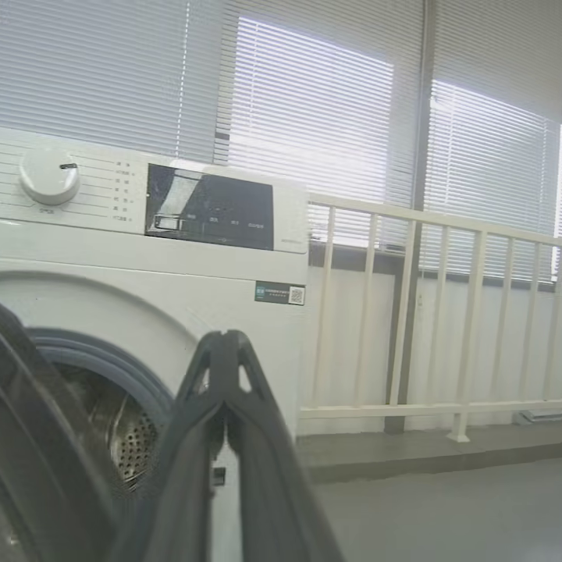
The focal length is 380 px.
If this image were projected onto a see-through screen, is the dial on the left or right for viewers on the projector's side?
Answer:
Left.
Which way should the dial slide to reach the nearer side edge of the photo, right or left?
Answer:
Left.
